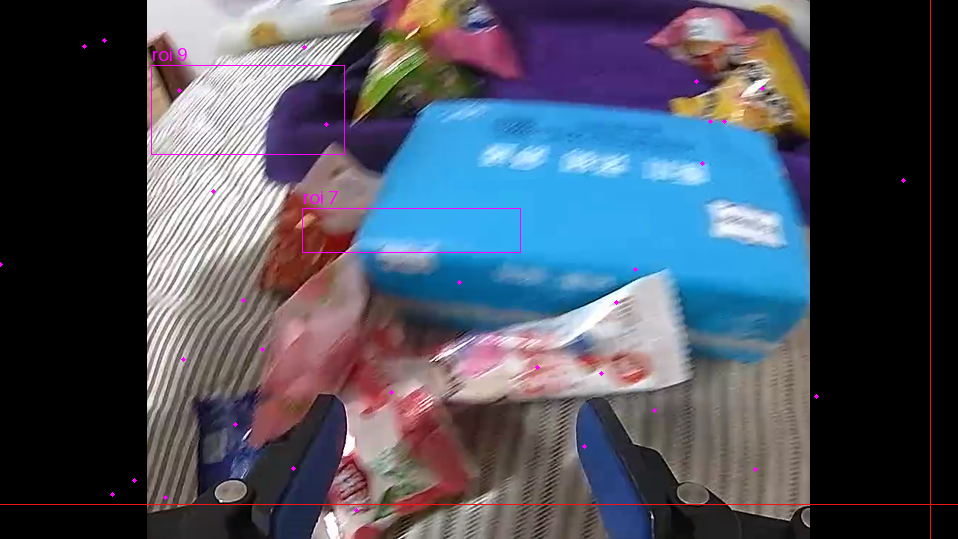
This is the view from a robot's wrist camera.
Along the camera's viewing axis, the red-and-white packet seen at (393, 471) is 13 centimetres out.
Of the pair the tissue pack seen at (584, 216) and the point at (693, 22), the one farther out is the point at (693, 22).
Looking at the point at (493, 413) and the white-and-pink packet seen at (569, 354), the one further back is the point at (493, 413).
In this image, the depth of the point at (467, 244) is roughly 14 centimetres.
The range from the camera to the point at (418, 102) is 24 centimetres.
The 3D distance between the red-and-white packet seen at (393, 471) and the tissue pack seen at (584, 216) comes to 10 centimetres.
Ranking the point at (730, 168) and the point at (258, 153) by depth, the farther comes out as the point at (258, 153).
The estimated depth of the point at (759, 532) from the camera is 6 centimetres.
